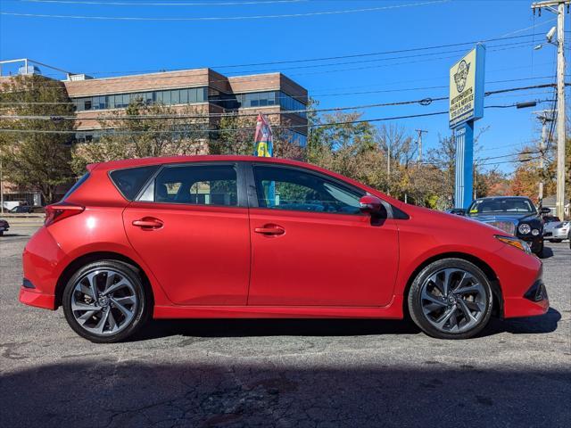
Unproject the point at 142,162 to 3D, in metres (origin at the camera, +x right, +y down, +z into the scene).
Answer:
(-1.38, -0.50, 4.33)

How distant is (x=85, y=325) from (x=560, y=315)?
506 centimetres

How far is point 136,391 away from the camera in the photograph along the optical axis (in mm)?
3092

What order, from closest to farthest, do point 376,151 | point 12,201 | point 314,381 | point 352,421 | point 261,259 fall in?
1. point 352,421
2. point 314,381
3. point 261,259
4. point 376,151
5. point 12,201

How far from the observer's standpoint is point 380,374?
337 cm

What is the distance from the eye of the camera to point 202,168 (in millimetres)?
4316

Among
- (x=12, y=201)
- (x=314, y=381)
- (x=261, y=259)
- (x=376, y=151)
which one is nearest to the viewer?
(x=314, y=381)

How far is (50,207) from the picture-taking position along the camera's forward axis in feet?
13.4

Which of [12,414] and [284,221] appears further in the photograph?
[284,221]

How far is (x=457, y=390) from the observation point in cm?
311

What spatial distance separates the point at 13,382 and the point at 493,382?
3493mm

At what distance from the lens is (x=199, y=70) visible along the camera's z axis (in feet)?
155

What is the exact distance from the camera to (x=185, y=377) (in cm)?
332

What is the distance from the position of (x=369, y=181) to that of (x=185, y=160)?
120 feet

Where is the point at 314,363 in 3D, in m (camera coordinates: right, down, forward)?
(0.23, 1.20, 3.59)

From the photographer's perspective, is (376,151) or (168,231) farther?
(376,151)

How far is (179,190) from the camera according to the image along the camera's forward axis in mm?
4219

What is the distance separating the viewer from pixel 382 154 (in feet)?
170

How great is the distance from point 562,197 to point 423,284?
23.9 meters

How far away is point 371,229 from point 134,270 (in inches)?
84.9

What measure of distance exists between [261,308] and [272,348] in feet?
1.16

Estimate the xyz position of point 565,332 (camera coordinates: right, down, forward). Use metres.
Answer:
(2.80, 1.18, 4.48)

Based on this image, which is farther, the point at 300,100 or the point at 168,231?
the point at 300,100
